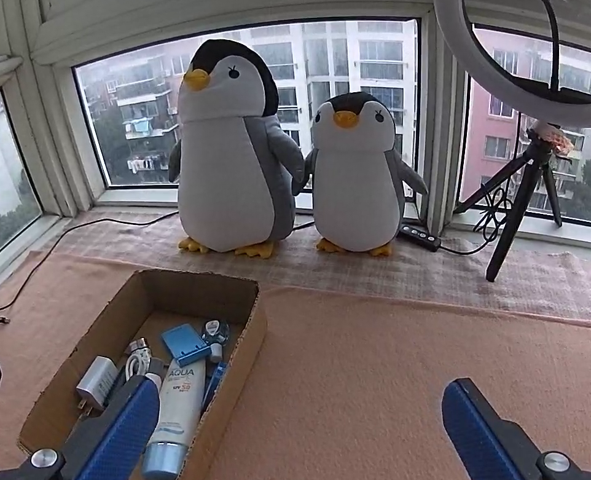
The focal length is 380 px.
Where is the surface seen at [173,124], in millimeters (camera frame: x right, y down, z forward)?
(-222, -215, 650)

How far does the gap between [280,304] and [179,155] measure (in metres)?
0.28

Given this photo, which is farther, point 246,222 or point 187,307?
point 246,222

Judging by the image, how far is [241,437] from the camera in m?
0.31

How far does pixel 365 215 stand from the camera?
48.6cm

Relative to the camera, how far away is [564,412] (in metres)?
0.28

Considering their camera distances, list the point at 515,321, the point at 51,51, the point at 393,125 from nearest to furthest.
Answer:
the point at 515,321, the point at 393,125, the point at 51,51

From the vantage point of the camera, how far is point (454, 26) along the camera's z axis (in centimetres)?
32.4

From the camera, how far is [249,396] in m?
0.35

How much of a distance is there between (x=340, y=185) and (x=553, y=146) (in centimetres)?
28.2

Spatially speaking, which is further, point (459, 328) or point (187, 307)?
point (187, 307)

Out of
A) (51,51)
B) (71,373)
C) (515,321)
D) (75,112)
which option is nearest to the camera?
(71,373)

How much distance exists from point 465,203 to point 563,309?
21.7cm

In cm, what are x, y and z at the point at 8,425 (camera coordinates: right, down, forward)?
(-34.4, 20.9, 31.3)

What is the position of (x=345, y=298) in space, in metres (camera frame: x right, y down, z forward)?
(0.061, 0.071, 0.454)

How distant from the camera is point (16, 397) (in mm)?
348

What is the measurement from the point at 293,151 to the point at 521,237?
37.6cm

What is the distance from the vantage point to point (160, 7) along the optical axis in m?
0.45

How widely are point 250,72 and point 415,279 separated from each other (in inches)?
13.56

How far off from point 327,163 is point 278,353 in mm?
241

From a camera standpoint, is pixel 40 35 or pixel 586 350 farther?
pixel 40 35

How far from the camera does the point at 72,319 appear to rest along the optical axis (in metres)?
0.46

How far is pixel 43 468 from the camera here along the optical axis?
57mm
